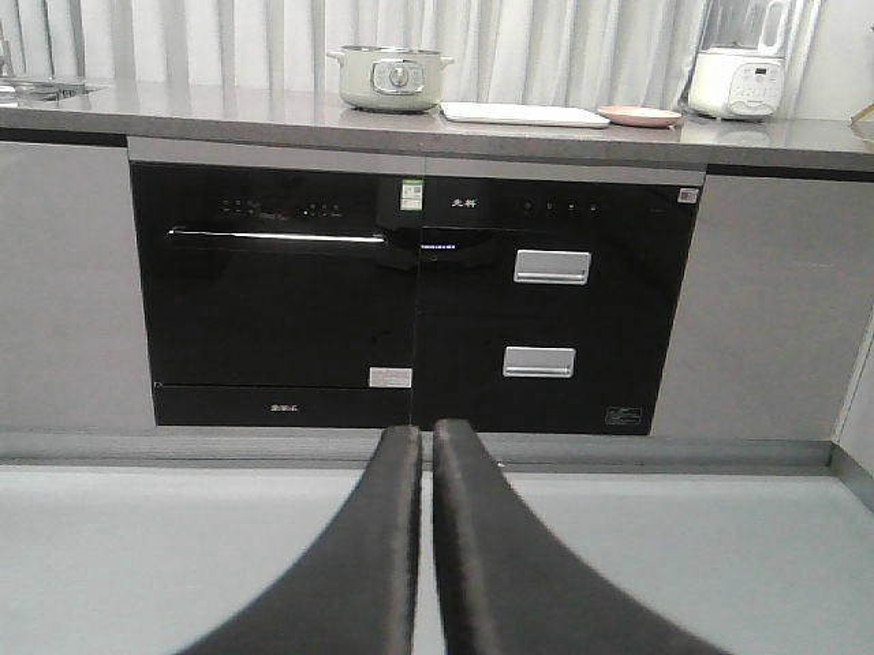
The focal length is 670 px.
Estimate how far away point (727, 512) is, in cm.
158.4
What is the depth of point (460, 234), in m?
1.448
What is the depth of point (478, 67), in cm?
192.1
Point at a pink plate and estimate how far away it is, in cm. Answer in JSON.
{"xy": [638, 116], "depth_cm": 157.8}
